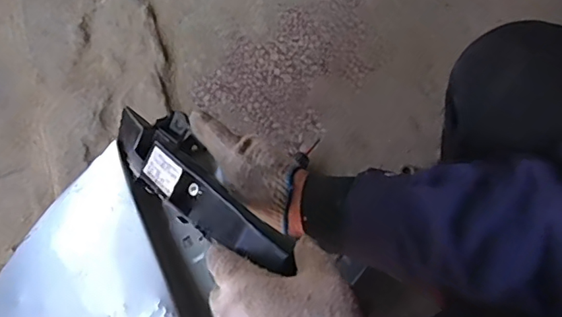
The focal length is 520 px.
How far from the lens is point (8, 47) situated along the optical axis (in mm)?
1027

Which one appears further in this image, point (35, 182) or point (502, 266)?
point (35, 182)

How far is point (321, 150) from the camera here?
0.929 meters

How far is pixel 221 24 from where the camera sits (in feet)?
3.413

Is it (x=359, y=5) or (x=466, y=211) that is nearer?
(x=466, y=211)

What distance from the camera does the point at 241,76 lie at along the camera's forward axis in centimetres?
100.3

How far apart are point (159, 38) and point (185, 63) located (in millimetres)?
76

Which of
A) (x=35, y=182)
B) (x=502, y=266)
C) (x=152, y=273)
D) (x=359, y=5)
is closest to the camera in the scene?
(x=502, y=266)

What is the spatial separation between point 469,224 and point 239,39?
71.2 cm

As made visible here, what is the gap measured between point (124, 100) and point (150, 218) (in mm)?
503

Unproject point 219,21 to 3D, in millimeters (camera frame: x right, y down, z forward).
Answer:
(-123, -273, 1043)

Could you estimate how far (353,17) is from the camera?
103.4cm

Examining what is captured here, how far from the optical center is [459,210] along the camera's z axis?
423mm

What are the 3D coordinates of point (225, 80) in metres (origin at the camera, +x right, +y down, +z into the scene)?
(-0.107, -0.148, 1.002)

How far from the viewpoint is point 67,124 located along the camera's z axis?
3.153 feet

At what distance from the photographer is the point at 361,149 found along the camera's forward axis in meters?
0.918

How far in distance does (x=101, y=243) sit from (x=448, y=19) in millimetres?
799

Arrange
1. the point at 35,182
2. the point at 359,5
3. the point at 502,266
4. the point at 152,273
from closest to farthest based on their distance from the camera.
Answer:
the point at 502,266 → the point at 152,273 → the point at 35,182 → the point at 359,5

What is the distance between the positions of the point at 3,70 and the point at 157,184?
0.684m

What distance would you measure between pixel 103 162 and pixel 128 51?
521 mm

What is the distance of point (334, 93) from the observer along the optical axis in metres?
0.980

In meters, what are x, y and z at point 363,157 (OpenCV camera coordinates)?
(0.143, -0.002, 0.911)
